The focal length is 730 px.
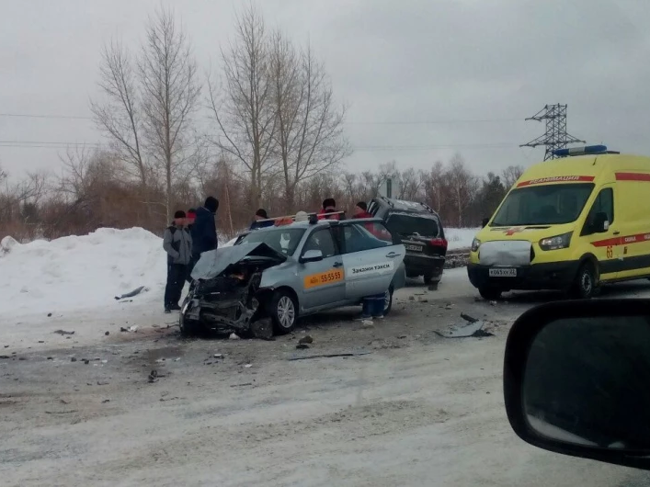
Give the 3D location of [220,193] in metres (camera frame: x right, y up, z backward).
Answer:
(-5.17, 2.47, -35.82)

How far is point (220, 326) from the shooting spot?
1124cm

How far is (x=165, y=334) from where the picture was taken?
12009mm

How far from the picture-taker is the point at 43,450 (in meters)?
5.71

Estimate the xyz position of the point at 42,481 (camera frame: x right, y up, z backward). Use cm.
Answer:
(-195, -164, -499)

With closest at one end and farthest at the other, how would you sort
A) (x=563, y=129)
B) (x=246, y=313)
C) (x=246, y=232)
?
(x=246, y=313)
(x=246, y=232)
(x=563, y=129)

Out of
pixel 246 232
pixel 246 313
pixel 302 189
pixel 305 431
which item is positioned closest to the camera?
pixel 305 431

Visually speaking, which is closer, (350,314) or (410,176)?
(350,314)

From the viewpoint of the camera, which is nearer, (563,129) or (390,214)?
(390,214)

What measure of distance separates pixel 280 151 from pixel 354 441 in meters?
29.7

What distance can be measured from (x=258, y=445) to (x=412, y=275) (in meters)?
12.6

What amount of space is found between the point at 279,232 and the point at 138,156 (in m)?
25.6

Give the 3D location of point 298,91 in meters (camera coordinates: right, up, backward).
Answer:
(-1.28, 7.28, -34.85)

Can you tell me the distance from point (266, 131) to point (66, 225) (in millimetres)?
12905

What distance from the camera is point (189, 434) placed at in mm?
6072

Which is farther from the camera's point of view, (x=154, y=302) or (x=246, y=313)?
(x=154, y=302)

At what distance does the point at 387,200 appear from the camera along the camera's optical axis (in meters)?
18.1

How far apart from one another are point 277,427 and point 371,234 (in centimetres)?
741

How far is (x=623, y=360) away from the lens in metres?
2.57

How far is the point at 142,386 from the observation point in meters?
8.14

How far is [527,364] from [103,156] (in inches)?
1613

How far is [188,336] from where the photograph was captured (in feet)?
38.0

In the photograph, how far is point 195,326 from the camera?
11.5 meters
